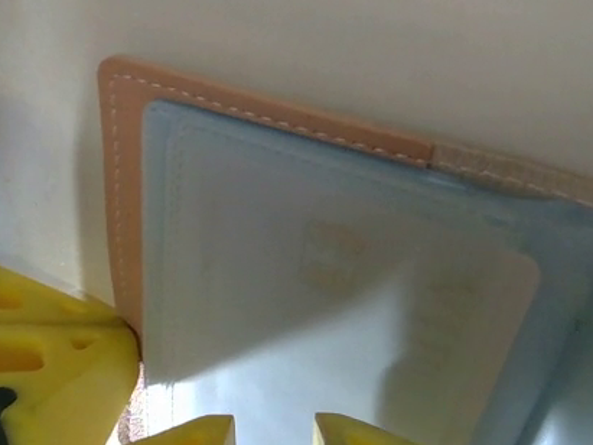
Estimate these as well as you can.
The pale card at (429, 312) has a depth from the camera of 8.5 centimetres.
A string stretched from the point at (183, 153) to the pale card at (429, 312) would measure 4.8 centimetres.
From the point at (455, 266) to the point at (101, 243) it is 8.0 centimetres.
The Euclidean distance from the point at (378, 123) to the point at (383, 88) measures 0.5 centimetres.
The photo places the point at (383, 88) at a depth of 8.4 centimetres.
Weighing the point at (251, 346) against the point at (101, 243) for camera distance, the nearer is the point at (251, 346).
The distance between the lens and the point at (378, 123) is 8.7 centimetres.
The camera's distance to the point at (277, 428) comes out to 10.9 centimetres.
